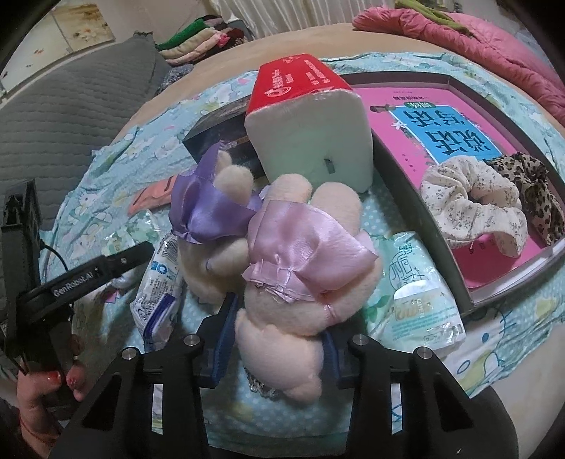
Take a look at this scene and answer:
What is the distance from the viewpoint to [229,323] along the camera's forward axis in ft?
0.301

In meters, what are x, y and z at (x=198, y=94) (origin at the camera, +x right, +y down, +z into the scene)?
(-0.221, -0.406, 0.471)

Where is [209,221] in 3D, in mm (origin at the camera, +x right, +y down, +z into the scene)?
(-32, -9, 97)

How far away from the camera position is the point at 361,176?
148 millimetres

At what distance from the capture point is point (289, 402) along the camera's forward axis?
0.331 feet

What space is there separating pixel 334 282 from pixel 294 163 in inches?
3.67

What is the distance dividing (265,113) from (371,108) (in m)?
0.177

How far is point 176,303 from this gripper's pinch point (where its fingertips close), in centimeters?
7.4

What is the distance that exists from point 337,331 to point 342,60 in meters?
0.548

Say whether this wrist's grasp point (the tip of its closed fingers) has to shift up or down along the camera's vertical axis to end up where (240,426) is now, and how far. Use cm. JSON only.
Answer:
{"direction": "down", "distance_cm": 8.3}

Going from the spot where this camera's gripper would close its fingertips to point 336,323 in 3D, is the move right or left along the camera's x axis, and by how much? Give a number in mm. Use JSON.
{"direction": "right", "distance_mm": 23}

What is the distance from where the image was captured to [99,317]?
0.574ft

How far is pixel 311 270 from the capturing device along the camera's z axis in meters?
0.076

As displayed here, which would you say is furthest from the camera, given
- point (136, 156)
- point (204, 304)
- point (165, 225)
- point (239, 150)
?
point (136, 156)

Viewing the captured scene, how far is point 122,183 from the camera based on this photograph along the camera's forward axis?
31.8 cm

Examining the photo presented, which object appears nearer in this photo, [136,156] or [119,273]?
[119,273]

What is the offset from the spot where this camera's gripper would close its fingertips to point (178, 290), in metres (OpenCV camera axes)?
(-0.074, -0.001, 0.015)

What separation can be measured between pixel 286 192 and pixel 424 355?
0.093 metres

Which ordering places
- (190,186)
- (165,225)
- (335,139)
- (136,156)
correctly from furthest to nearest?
(136,156) > (165,225) > (335,139) > (190,186)

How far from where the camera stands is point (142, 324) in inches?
4.41

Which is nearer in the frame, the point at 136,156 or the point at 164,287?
the point at 164,287

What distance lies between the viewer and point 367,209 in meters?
0.156

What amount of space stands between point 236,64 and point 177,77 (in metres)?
0.632

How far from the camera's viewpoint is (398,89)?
0.720 ft

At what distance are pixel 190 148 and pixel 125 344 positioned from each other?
195mm

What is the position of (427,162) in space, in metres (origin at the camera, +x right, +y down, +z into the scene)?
(0.131, -0.069, 0.149)

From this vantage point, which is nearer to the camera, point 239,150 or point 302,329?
point 302,329
